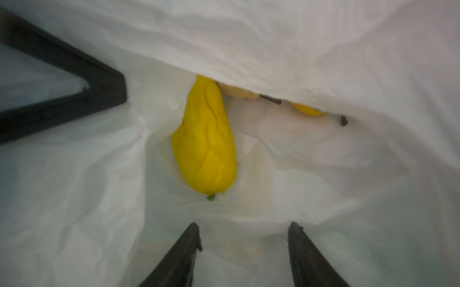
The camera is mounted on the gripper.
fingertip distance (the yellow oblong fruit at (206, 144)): 2.4 inches
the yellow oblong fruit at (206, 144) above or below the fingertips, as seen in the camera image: above
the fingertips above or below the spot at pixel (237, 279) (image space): above
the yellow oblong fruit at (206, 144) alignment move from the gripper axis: 1.0 inches to the left, 1.2 inches up
